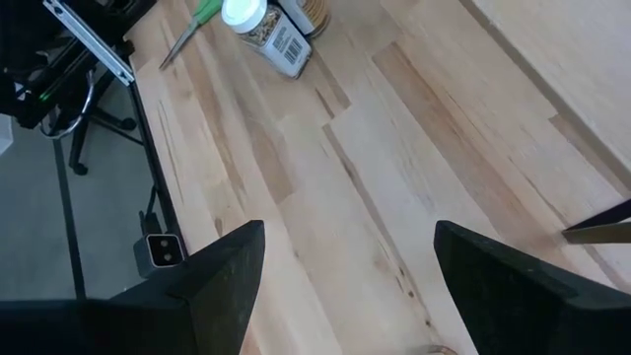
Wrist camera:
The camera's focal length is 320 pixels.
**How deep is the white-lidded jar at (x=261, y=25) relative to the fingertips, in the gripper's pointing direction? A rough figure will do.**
The forward offset of the white-lidded jar at (x=261, y=25) from the gripper's fingertips along the gripper's pointing direction is 24 cm.

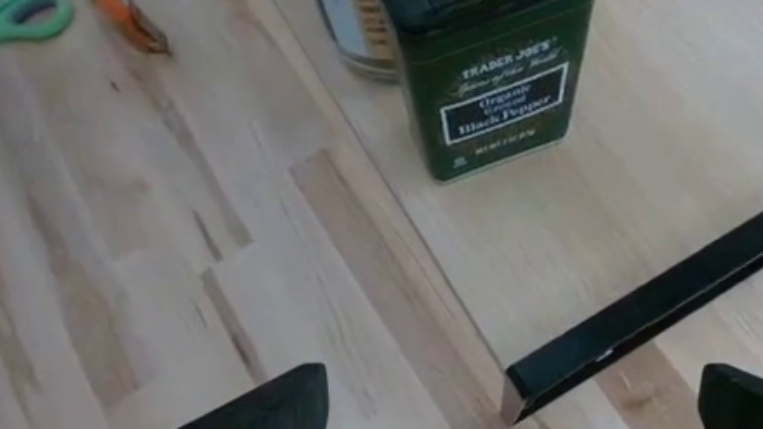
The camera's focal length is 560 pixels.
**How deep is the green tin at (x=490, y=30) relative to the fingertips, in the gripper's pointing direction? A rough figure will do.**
The forward offset of the green tin at (x=490, y=30) from the gripper's fingertips along the gripper's pointing direction is 7 cm.

